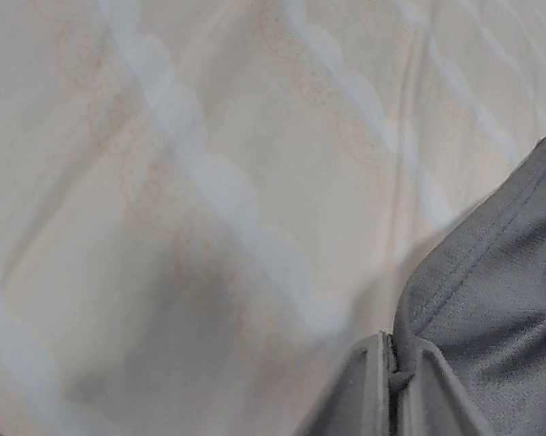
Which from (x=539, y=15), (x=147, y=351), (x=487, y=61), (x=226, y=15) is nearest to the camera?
(x=147, y=351)

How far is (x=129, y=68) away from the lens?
0.376ft

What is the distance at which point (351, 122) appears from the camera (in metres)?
0.14

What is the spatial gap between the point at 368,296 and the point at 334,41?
111mm

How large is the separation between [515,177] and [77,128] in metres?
0.19

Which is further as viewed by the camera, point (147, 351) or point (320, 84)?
point (320, 84)

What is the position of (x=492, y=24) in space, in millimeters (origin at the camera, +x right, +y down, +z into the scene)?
(158, -146, 204)

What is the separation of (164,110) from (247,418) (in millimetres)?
95

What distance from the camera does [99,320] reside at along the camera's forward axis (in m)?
0.10

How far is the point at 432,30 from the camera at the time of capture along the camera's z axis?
0.17m

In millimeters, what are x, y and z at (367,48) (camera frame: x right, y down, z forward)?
(42, -81, 153)

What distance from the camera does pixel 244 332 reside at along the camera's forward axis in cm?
10.6

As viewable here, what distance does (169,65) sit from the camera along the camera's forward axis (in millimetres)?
119

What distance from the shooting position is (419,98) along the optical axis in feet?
0.51

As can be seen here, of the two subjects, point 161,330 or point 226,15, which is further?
point 226,15

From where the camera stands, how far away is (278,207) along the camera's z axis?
119 millimetres

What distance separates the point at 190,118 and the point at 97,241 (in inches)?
1.87

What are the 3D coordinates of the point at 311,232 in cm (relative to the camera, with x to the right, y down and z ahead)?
(1.3, 0.5, 12.0)

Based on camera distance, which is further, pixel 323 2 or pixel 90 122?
pixel 323 2

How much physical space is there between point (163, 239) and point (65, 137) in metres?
0.04

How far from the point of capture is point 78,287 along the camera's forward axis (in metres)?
0.10

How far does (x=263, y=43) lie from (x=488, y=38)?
0.17m

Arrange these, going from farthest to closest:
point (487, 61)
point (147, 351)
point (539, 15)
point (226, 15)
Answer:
point (539, 15), point (487, 61), point (226, 15), point (147, 351)
